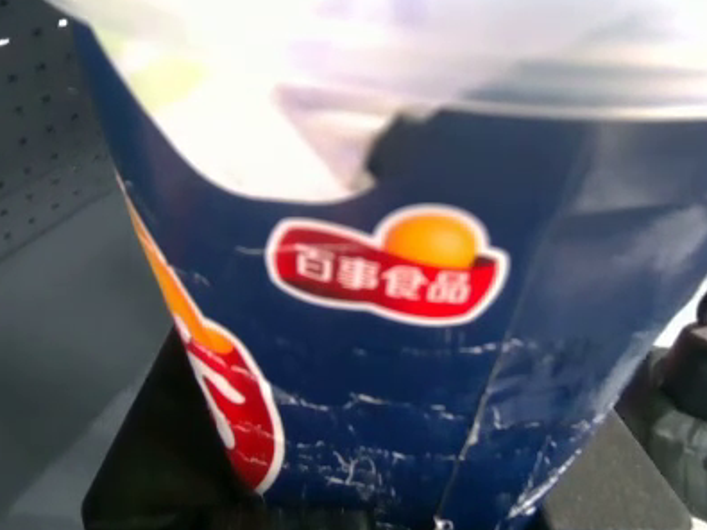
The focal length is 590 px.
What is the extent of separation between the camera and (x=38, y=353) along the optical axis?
0.367 meters

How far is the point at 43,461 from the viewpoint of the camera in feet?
1.046

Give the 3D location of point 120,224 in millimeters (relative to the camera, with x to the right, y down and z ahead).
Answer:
(-195, -34, 474)

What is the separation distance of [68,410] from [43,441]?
0.024m

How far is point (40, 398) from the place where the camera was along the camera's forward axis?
0.345 m

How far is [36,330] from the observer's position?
0.379m

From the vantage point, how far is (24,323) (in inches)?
14.98

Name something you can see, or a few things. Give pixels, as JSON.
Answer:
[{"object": "can", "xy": [448, 342]}]

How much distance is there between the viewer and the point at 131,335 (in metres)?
0.402

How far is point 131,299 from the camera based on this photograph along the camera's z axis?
0.425m

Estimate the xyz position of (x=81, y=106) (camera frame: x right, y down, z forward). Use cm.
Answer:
(-20.2, -11.8, 41.7)

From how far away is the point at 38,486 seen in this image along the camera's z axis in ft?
1.009

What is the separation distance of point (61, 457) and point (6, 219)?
0.184m
